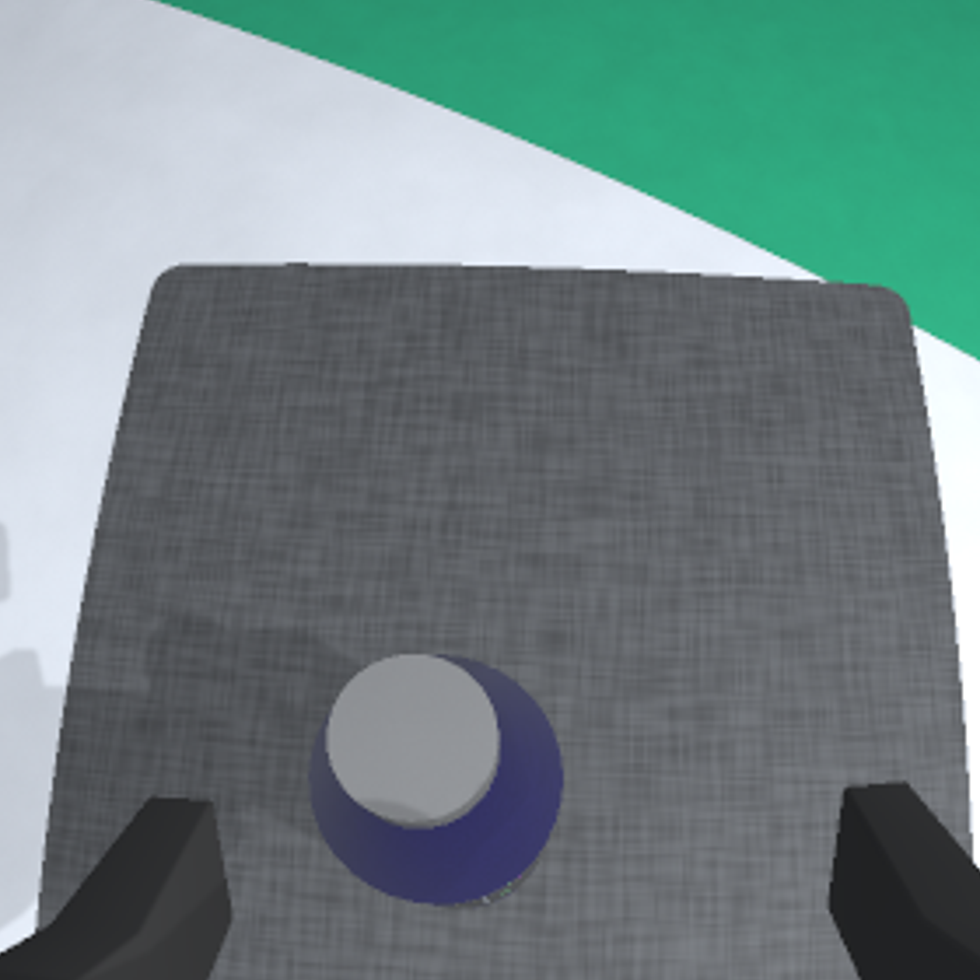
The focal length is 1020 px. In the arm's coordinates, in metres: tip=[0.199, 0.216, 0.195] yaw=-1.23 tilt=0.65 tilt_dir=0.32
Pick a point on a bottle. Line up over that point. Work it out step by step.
Bottle: at (432, 771)
Spot straight below the gripper: (521, 899)
Gap right in the picture ≈ -0.015 m
Gap up in the picture ≈ 0.019 m
Picture right, in the arm's axes = (cos(yaw), sin(yaw)) = (cos(-1.23), sin(-1.23)) = (0.334, -0.942)
Picture up, in the arm's axes = (-sin(yaw), cos(yaw)) = (0.942, 0.334)
Move = gap right × picture right + gap up × picture up = -0.015 × (0.334, -0.942) + 0.019 × (0.942, 0.334) = (0.013, 0.020) m
Target = tip + move = (0.199, 0.216) + (0.013, 0.020) = (0.212, 0.236) m
Length of the move = √(0.013² + 0.020²) = 0.024 m
Lined up already (within 0.02 m)? 0.024 ≥ 0.02, so no
